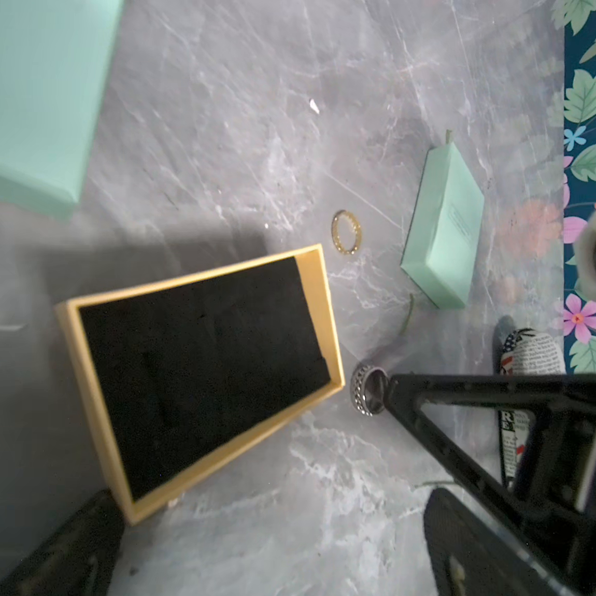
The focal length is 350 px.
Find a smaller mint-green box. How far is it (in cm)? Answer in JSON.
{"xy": [443, 234], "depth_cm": 19.7}
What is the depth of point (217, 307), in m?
0.101
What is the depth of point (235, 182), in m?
0.127
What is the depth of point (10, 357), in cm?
8.5
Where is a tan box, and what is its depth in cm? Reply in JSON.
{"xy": [139, 506], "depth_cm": 8.5}
